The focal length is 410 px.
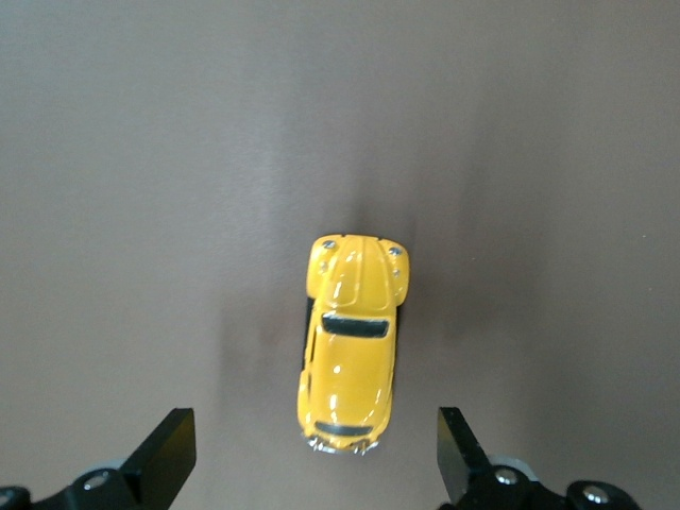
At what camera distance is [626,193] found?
204 mm

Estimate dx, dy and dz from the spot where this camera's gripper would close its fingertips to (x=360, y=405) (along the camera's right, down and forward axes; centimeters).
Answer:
(1.8, 0.3, 2.1)

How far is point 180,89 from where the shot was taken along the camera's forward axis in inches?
7.85

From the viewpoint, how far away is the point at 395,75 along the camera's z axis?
19.9 centimetres

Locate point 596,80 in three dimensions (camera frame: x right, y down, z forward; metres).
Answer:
(0.123, -0.087, 0.199)

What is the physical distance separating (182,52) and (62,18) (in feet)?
0.193

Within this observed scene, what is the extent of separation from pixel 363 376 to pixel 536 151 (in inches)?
5.41

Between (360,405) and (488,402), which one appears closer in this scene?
(360,405)

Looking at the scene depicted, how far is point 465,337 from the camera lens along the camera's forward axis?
0.213 m

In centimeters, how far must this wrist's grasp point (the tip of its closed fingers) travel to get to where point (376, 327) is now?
4.4

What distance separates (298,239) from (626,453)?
20.9 cm

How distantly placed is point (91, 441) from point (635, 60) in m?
0.339

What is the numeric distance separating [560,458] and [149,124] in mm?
275

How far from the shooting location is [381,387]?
18.6 centimetres

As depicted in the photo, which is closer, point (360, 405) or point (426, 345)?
point (360, 405)

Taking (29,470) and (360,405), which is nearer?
(360,405)

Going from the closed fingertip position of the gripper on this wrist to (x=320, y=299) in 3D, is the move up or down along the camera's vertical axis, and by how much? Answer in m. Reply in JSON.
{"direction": "up", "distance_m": 0.044}

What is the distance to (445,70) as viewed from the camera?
0.198 meters

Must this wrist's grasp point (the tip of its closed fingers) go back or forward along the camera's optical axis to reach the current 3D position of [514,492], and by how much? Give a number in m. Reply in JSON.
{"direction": "back", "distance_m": 0.067}

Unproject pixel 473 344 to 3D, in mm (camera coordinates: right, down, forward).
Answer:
(67, 44, 213)

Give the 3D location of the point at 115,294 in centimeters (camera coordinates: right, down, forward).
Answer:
(-11.7, 1.8, 21.1)

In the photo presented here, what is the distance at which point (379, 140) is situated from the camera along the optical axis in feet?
0.663

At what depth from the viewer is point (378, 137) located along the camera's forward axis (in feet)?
0.663

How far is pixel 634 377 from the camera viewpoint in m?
0.215

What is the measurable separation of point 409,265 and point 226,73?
130mm
